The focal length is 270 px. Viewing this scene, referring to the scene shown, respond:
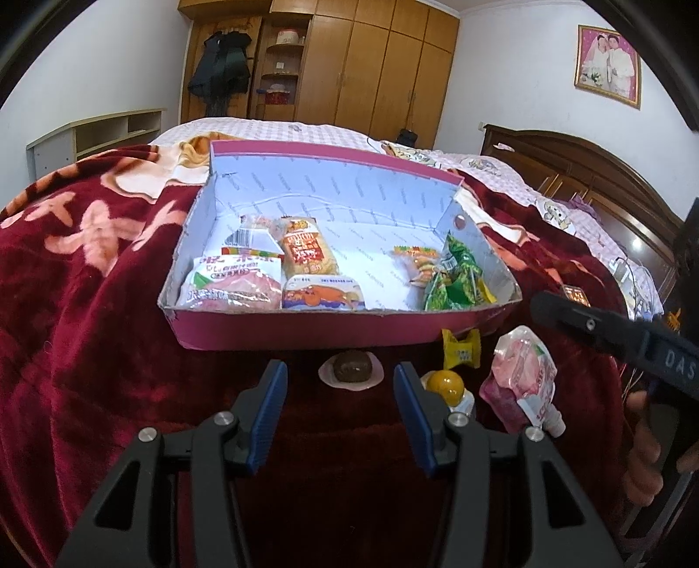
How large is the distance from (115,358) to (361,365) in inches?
6.65

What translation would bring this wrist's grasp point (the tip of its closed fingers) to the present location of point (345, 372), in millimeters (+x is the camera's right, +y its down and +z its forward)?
(5, 14, 43)

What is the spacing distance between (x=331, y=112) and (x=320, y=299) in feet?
9.279

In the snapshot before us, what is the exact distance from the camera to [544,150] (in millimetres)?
1204

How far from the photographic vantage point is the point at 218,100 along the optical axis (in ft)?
7.249

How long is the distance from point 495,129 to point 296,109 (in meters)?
1.896

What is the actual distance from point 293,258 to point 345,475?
0.162 meters

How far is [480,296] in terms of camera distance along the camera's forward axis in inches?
8.37

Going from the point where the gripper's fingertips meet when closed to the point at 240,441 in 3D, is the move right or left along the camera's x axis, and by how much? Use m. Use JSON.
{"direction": "left", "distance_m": 0.030}

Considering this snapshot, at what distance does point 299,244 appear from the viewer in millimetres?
222

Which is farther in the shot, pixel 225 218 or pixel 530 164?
pixel 530 164

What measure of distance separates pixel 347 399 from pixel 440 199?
0.252 m

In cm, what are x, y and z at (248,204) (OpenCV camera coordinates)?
(-9.5, -10.1, 26.3)

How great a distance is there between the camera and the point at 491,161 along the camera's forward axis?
1.308 meters

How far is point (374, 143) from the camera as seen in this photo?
85.5 centimetres

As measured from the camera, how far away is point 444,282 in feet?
0.747

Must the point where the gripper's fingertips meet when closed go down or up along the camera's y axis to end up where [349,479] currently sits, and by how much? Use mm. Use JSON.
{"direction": "down", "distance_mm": 60}

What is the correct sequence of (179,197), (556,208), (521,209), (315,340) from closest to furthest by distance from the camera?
(315,340) → (179,197) → (521,209) → (556,208)

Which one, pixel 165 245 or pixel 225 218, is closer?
pixel 165 245

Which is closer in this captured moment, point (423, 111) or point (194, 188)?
point (194, 188)

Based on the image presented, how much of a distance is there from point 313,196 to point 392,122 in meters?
2.879

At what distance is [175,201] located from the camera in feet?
0.836

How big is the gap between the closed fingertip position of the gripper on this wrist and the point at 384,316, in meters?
0.047

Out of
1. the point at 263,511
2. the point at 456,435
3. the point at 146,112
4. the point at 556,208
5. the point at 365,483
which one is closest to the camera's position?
the point at 456,435

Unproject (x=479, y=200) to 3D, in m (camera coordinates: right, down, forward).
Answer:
(0.400, -0.275, 0.641)

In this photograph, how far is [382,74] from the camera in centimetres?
204.2

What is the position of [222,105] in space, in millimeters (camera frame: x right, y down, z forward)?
(-1330, -2215, 2275)
